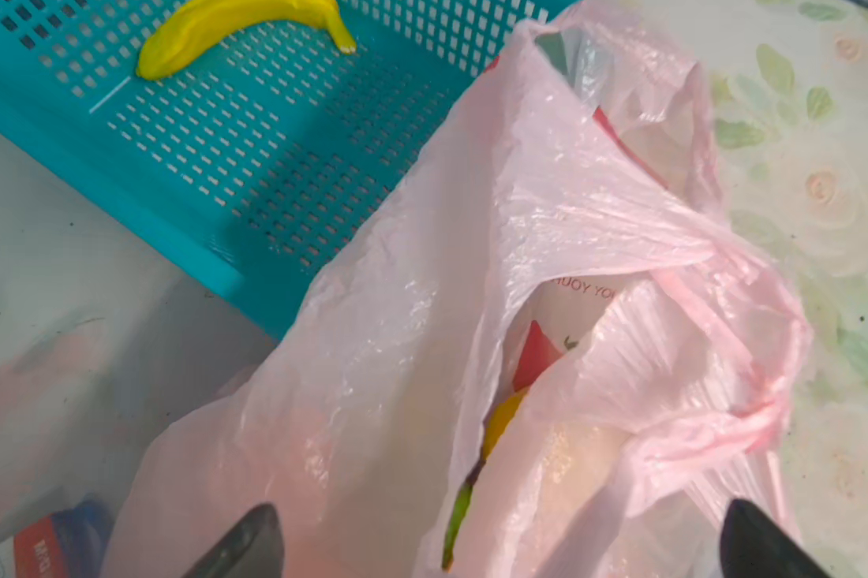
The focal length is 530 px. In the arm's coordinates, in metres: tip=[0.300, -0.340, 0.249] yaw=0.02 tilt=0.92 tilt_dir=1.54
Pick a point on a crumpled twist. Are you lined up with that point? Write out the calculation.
Crumpled twist: at (765, 403)
Spot straight below the gripper: (459, 508)
Offset right in the image ~ 0.088 m
Offset up in the image ~ 0.028 m
Image right, in the arm's axes = (cos(yaw), sin(yaw)) = (cos(0.02), sin(0.02)) = (1.000, 0.020)
Image up, in the arm's axes = (-sin(yaw), cos(yaw)) = (-0.020, 1.000)
Move = offset right * image right + offset up * image up = 0.088 * (1.000, 0.020) + 0.028 * (-0.020, 1.000) = (0.087, 0.030) m
Goal = tip + move = (0.300, -0.340) + (0.087, 0.030) = (0.387, -0.310) m
Distance to move = sqrt(0.087**2 + 0.030**2) = 0.092 m
Lined up (within 0.02 m)? 0.092 >= 0.02, so no
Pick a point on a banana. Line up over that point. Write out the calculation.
Banana: at (243, 17)
Spot straight below the gripper: (459, 508)
Offset right in the image ~ -0.182 m
Offset up in the image ~ 0.328 m
Image right, in the arm's axes = (cos(yaw), sin(yaw)) = (cos(0.02), sin(0.02)) = (1.000, 0.020)
Image up, in the arm's axes = (-sin(yaw), cos(yaw)) = (-0.020, 1.000)
Move = offset right * image right + offset up * image up = -0.182 * (1.000, 0.020) + 0.328 * (-0.020, 1.000) = (-0.189, 0.324) m
Goal = tip + move = (0.300, -0.340) + (-0.189, 0.324) = (0.111, -0.016) m
Distance to move = sqrt((-0.189)**2 + 0.324**2) = 0.375 m
Lined up to begin with (within 0.02 m)? 0.375 >= 0.02, so no
